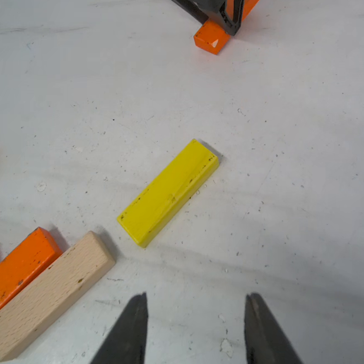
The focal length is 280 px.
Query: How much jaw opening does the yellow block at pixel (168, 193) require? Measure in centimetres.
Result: Roughly 3.1cm.
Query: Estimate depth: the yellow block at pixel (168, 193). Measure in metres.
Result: Roughly 0.221m.
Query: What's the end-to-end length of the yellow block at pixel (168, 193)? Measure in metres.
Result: Roughly 0.089m.
